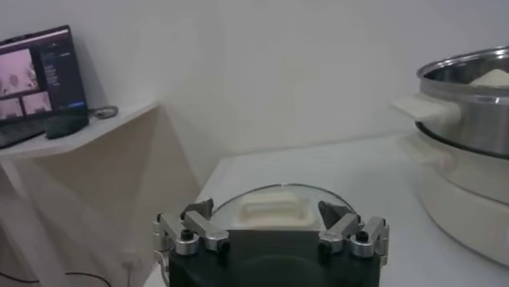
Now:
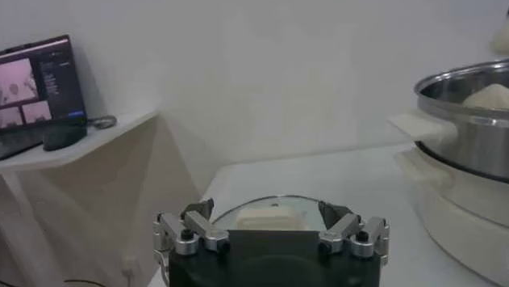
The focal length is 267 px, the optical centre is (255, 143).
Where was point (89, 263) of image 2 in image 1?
[89, 255]
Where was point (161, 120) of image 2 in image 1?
[162, 110]
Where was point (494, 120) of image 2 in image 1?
[497, 99]
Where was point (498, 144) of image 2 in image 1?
[501, 121]
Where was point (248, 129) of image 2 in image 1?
[249, 120]
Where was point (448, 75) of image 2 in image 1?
[450, 62]
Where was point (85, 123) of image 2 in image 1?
[87, 113]
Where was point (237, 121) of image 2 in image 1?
[238, 112]
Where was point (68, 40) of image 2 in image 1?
[68, 30]
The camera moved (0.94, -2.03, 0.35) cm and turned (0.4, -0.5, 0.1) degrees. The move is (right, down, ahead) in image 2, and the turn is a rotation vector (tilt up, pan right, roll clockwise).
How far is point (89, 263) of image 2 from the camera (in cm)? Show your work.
In image 1: (89, 255)
Lens distortion: small
With the camera's turn undone = (89, 255) rotated by (-0.4, 0.5, -0.1) degrees = (92, 257)
Parallax in y = 257 - 263 = -6 px, too small to triangulate
Estimated depth ≈ 107.0 cm
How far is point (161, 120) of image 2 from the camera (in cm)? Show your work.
In image 1: (162, 110)
Lens distortion: small
With the camera's turn undone = (162, 110) rotated by (-0.4, 0.5, -0.1) degrees = (165, 112)
Parallax in y = 112 - 120 = -8 px, too small to triangulate
Estimated depth ≈ 80.0 cm
